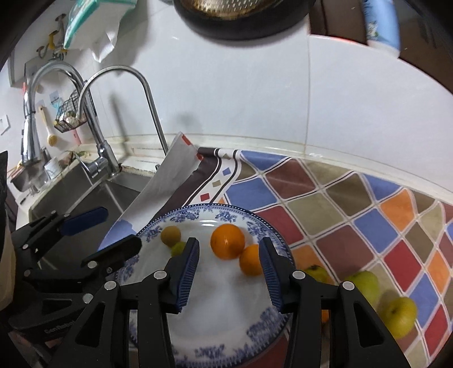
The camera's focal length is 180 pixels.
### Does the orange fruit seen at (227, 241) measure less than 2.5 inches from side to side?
Yep

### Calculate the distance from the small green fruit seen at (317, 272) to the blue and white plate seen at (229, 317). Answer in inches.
About 3.9 inches

